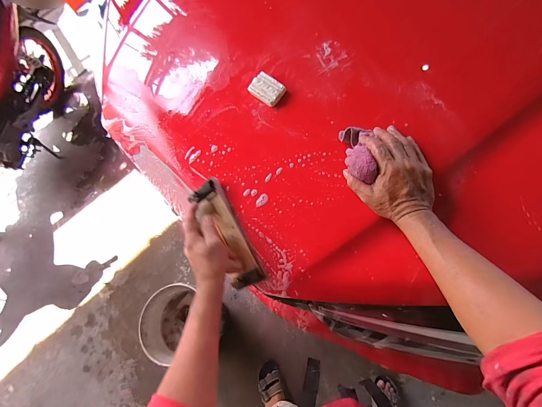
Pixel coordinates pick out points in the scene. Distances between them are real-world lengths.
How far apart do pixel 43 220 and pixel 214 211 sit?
179.4cm

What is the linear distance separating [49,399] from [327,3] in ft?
6.48

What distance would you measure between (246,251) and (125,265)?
128.8 centimetres

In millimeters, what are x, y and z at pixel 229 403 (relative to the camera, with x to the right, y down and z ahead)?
(-191, 933, 1241)

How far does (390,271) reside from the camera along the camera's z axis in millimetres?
453

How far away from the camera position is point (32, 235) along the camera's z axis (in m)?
1.71

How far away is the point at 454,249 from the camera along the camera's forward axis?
1.152ft

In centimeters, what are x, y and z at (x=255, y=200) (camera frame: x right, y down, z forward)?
(-3.0, -0.6, 53.0)

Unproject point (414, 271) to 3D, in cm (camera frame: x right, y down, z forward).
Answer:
(23.6, 11.2, 43.9)

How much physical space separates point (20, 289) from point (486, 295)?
215.1 cm

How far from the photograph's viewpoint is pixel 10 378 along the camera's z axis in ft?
4.48

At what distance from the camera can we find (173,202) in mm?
644

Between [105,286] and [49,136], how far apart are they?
1218 mm

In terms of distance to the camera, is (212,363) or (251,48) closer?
(212,363)

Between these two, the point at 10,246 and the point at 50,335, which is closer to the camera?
the point at 50,335

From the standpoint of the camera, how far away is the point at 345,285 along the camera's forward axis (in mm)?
482

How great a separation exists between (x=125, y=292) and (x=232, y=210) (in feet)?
4.20

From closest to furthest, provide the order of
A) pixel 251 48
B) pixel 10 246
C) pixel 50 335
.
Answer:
1. pixel 251 48
2. pixel 50 335
3. pixel 10 246

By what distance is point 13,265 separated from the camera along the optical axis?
1635 millimetres

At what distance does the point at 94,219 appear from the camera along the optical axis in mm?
1664

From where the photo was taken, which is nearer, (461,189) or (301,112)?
(461,189)

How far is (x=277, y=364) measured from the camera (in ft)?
4.01

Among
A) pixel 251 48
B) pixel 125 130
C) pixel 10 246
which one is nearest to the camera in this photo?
pixel 251 48
